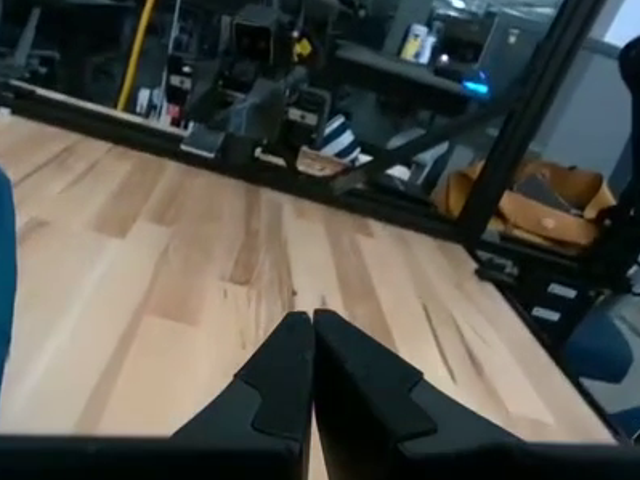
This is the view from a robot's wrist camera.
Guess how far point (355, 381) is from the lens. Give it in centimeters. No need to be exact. 7 cm.
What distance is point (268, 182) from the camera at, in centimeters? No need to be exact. 76 cm.
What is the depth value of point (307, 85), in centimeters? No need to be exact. 52 cm.
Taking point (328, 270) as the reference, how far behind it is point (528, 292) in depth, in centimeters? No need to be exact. 30 cm.
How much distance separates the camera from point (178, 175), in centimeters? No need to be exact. 67 cm.
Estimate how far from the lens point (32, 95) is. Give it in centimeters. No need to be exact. 72 cm.
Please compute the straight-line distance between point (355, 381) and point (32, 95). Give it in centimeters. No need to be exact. 82 cm.
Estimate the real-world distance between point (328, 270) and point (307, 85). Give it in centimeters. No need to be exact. 19 cm.
